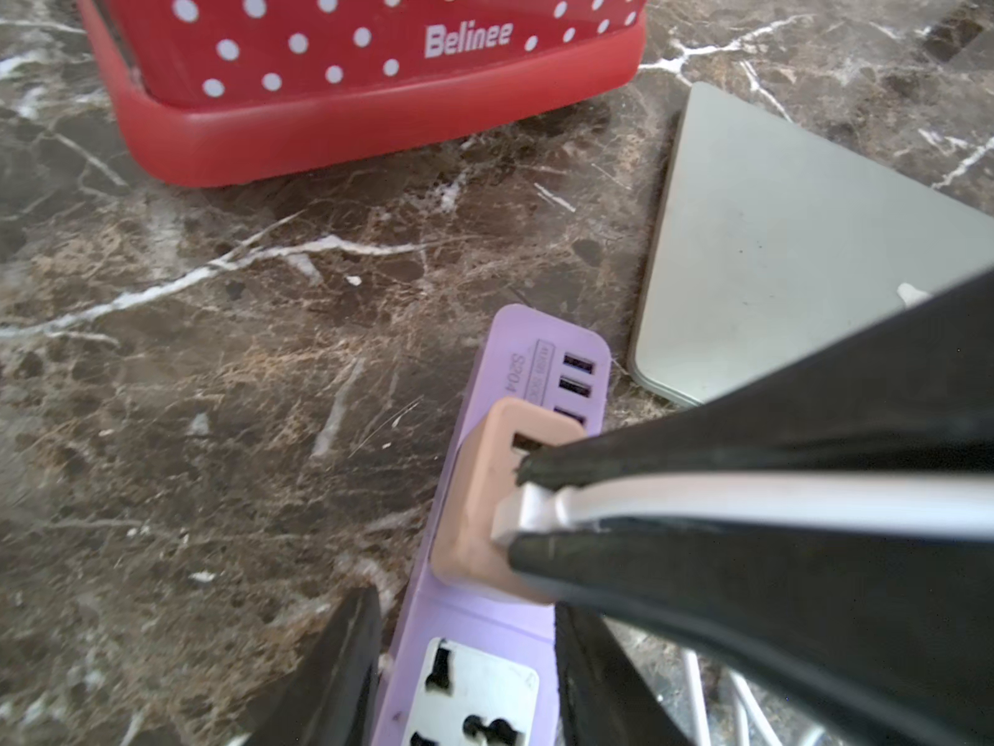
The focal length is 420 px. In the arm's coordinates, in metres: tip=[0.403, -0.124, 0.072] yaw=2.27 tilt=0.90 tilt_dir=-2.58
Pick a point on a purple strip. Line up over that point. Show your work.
Purple strip: at (508, 336)
Where the gripper would land: (445, 600)
Offset right in the image ~ 0.022 m
Offset up in the image ~ 0.084 m
Image right, in the arm's axes = (cos(yaw), sin(yaw)) = (cos(2.27), sin(2.27)) = (-0.644, 0.765)
Image up, in the arm's axes = (-sin(yaw), cos(yaw)) = (-0.765, -0.644)
Move = offset right * image right + offset up * image up = 0.022 * (-0.644, 0.765) + 0.084 * (-0.765, -0.644) = (-0.078, -0.037) m
Goal = tip + move = (0.403, -0.124) + (-0.078, -0.037) = (0.325, -0.161) m
Distance to move = sqrt((-0.078)**2 + (-0.037)**2) = 0.086 m
Lined up to begin with (within 0.02 m)? 0.086 >= 0.02, so no
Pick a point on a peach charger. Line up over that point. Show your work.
Peach charger: at (469, 516)
Where the gripper would land: (445, 600)
Offset right in the image ~ -0.001 m
Offset up in the image ~ 0.018 m
Image right, in the arm's axes = (cos(yaw), sin(yaw)) = (cos(2.27), sin(2.27)) = (-0.644, 0.765)
Image up, in the arm's axes = (-sin(yaw), cos(yaw)) = (-0.765, -0.644)
Move = offset right * image right + offset up * image up = -0.001 * (-0.644, 0.765) + 0.018 * (-0.765, -0.644) = (-0.013, -0.012) m
Goal = tip + move = (0.403, -0.124) + (-0.013, -0.012) = (0.390, -0.136) m
Distance to move = sqrt((-0.013)**2 + (-0.012)**2) = 0.018 m
Lined up to begin with (within 0.02 m)? 0.018 < 0.02, so yes
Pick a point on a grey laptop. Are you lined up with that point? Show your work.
Grey laptop: at (777, 258)
Where the gripper would land: (445, 600)
Offset right in the image ~ 0.179 m
Offset up in the image ~ 0.151 m
Image right, in the arm's axes = (cos(yaw), sin(yaw)) = (cos(2.27), sin(2.27)) = (-0.644, 0.765)
Image up, in the arm's axes = (-sin(yaw), cos(yaw)) = (-0.765, -0.644)
Move = offset right * image right + offset up * image up = 0.179 * (-0.644, 0.765) + 0.151 * (-0.765, -0.644) = (-0.231, 0.040) m
Goal = tip + move = (0.403, -0.124) + (-0.231, 0.040) = (0.172, -0.084) m
Distance to move = sqrt((-0.231)**2 + 0.040**2) = 0.234 m
Lined up (within 0.02 m)? 0.234 >= 0.02, so no
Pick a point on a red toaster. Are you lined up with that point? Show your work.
Red toaster: at (376, 84)
Where the gripper would land: (445, 600)
Offset right in the image ~ -0.034 m
Offset up in the image ~ 0.184 m
Image right, in the arm's axes = (cos(yaw), sin(yaw)) = (cos(2.27), sin(2.27)) = (-0.644, 0.765)
Image up, in the arm's axes = (-sin(yaw), cos(yaw)) = (-0.765, -0.644)
Move = offset right * image right + offset up * image up = -0.034 * (-0.644, 0.765) + 0.184 * (-0.765, -0.644) = (-0.119, -0.145) m
Goal = tip + move = (0.403, -0.124) + (-0.119, -0.145) = (0.284, -0.269) m
Distance to move = sqrt((-0.119)**2 + (-0.145)**2) = 0.188 m
Lined up (within 0.02 m)? 0.188 >= 0.02, so no
